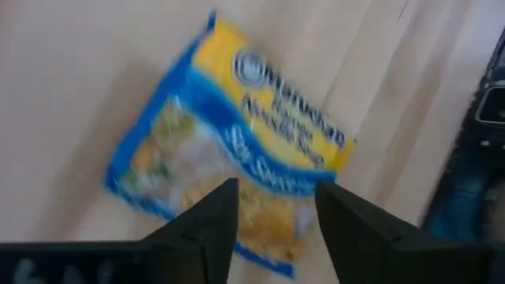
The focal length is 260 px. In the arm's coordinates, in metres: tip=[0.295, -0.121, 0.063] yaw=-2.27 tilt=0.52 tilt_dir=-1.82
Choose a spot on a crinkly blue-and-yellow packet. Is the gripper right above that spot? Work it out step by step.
Crinkly blue-and-yellow packet: at (229, 125)
Going straight down, the gripper lands at: (246, 173)
Offset right in the image ≈ -0.008 m
Offset up in the image ≈ 0.026 m
Image right, in the arm's axes = (cos(yaw), sin(yaw)) = (cos(-2.27), sin(-2.27)) = (-0.644, -0.765)
Image up, in the arm's axes = (-sin(yaw), cos(yaw)) = (0.765, -0.644)
Move = offset right * image right + offset up * image up = -0.008 * (-0.644, -0.765) + 0.026 * (0.765, -0.644) = (0.025, -0.011) m
New position = tip + move = (0.295, -0.121) + (0.025, -0.011) = (0.320, -0.132) m
Distance to move = sqrt(0.025^2 + (-0.011)^2) = 0.027 m
Lined up (within 0.02 m)? 0.027 >= 0.02, so no
